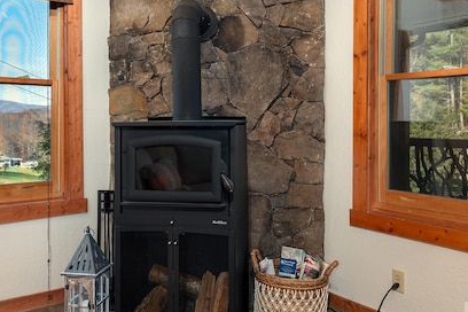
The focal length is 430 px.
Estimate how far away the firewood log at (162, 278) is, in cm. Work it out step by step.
Endpoints: (149, 271), (199, 289)
Actual span ≈ 28.2 cm
Span in pixels = √((199 − 149)² + (289 − 271)²) = 53 px
Depth = focal length × actual span ÷ span in pixels = 430 × 28.2 ÷ 53 = 228.8 cm
